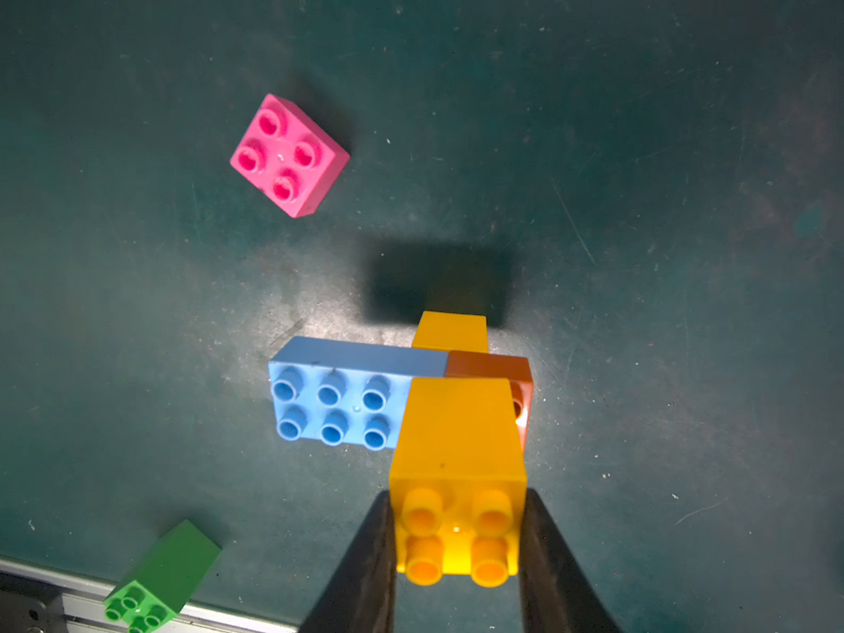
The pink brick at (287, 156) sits 14.4cm from the camera.
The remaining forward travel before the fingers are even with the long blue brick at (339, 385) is 4.0cm.
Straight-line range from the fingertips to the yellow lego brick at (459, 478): 2.1cm.
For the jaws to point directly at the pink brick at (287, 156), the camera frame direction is up.
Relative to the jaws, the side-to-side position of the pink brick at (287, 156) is 6.7cm to the left.
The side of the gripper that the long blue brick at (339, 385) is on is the left.
